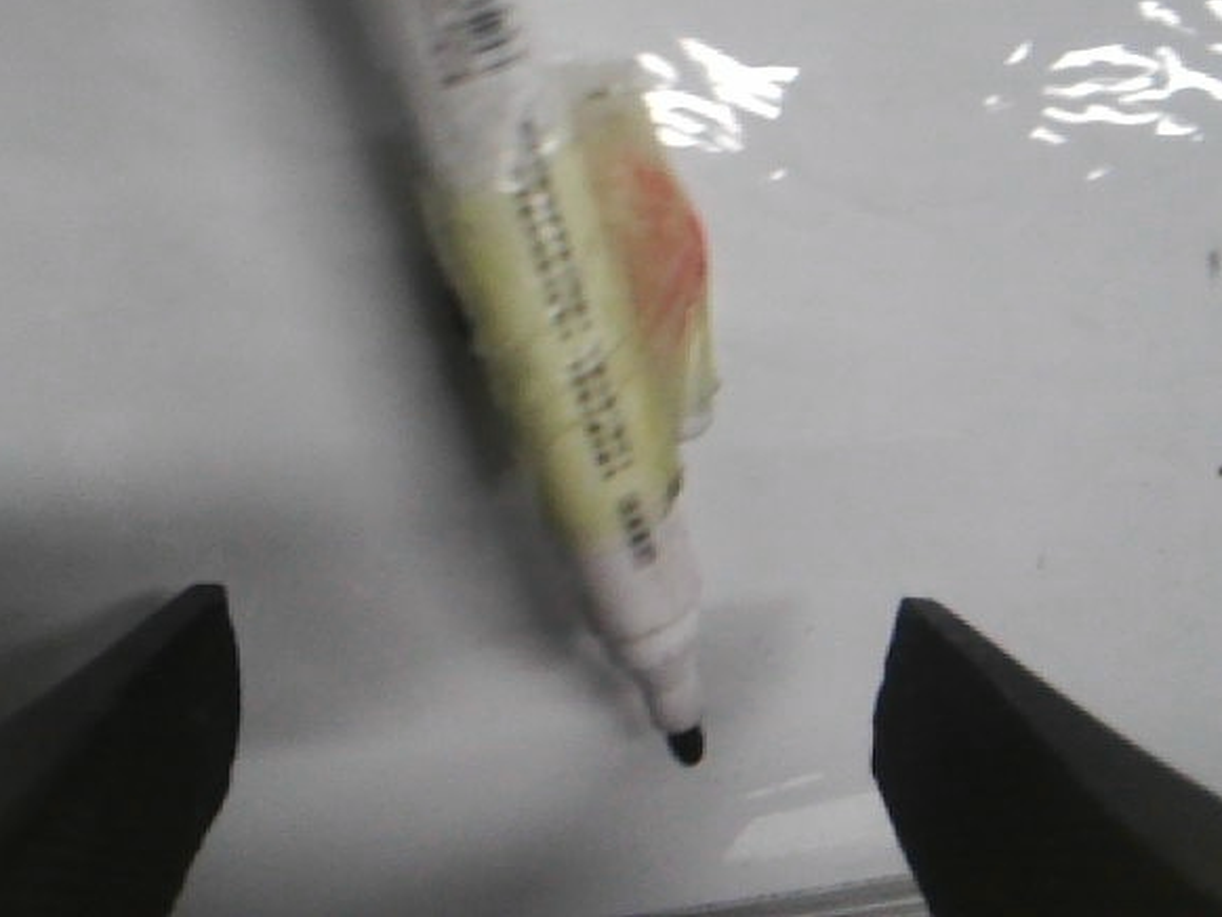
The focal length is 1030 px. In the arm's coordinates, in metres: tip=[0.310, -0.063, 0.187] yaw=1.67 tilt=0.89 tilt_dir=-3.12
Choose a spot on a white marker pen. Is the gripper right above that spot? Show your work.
White marker pen: at (562, 358)
Where the gripper would land: (526, 738)
Error right in the image ≈ -0.003 m
Error up in the image ≈ 0.025 m
Image right, in the arm's axes = (cos(yaw), sin(yaw)) = (cos(1.67), sin(1.67)) = (-0.099, 0.995)
Image up, in the arm's axes = (-sin(yaw), cos(yaw)) = (-0.995, -0.099)
Move = error right × image right + error up × image up = -0.003 × (-0.099, 0.995) + 0.025 × (-0.995, -0.099) = (-0.025, -0.005) m
New position = tip + move = (0.310, -0.063) + (-0.025, -0.005) = (0.285, -0.068) m
Length of the move = √((-0.025)² + (-0.005)²) = 0.025 m
Lined up (within 0.02 m)? 0.025 ≥ 0.02, so no
